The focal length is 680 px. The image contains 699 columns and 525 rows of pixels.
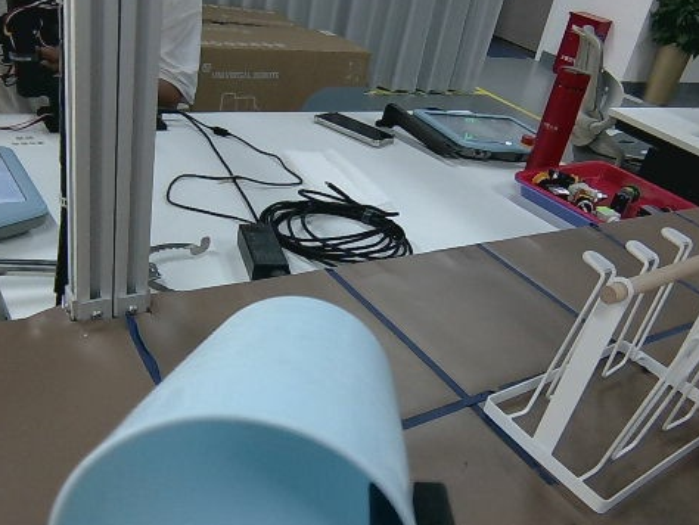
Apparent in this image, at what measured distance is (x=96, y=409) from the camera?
0.519 metres

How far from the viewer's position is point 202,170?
1118 mm

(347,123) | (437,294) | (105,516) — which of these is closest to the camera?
(105,516)

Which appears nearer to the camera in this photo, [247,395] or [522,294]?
[247,395]

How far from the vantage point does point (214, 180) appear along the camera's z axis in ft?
3.587

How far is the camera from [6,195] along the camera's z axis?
855 mm

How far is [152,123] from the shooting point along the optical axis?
0.537 meters

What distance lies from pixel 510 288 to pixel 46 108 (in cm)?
84.7

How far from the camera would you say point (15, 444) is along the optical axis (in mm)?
477

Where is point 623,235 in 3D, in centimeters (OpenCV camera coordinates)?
(41.7, -4.2, 103.5)

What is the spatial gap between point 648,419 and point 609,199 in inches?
30.55

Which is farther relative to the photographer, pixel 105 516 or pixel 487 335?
pixel 487 335

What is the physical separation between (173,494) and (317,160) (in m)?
1.094

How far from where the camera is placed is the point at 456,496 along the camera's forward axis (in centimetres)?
51.3

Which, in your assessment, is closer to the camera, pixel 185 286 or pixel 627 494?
pixel 627 494

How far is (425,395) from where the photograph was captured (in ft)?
1.995

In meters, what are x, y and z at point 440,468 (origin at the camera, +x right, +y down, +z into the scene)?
(0.072, 0.163, 0.535)

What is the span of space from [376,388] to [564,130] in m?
1.282

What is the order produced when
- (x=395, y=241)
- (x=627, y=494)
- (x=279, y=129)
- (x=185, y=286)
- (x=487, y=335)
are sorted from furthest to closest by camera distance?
(x=279, y=129), (x=395, y=241), (x=185, y=286), (x=487, y=335), (x=627, y=494)

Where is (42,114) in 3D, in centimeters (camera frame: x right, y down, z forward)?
(-51.7, -24.9, 116.8)

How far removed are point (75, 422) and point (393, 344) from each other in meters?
0.297

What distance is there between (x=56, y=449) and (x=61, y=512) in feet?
1.204

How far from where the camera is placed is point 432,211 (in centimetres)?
115.9
